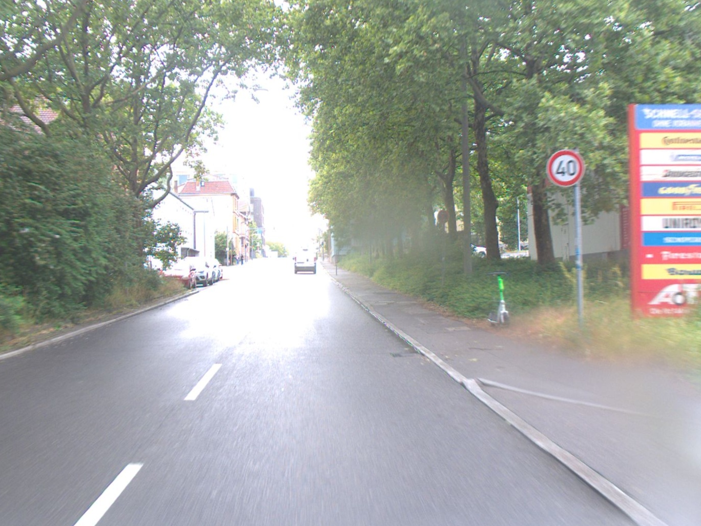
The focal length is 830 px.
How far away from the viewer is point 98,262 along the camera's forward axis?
18444 millimetres

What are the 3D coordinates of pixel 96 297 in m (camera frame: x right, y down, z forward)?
(-6.45, 0.84, 20.84)

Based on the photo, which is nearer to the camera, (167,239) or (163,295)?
(163,295)

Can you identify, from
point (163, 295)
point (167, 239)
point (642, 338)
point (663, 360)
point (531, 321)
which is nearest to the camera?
point (663, 360)

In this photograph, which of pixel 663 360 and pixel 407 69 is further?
pixel 407 69

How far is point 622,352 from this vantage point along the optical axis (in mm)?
11872

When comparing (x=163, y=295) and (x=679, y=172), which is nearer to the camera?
(x=679, y=172)

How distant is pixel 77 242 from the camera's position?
16208mm

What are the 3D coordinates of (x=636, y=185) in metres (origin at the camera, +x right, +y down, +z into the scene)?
(4.76, -1.23, 13.92)

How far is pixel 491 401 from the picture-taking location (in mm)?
9081

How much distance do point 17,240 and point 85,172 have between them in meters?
2.60

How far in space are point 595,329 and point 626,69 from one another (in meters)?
10.1

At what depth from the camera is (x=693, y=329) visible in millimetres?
10821

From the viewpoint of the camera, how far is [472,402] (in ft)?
30.2

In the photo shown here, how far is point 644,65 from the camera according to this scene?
18359 millimetres

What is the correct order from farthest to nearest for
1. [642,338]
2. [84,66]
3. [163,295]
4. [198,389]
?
1. [163,295]
2. [84,66]
3. [642,338]
4. [198,389]

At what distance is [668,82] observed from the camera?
18233 millimetres

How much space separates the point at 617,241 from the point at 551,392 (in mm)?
28477

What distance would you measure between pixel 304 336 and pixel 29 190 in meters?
6.04

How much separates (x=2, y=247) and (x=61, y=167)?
80.6 inches

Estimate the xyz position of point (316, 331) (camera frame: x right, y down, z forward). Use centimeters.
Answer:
(-72, 140, 1773)

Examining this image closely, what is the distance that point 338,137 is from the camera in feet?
115

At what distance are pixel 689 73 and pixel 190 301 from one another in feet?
57.2
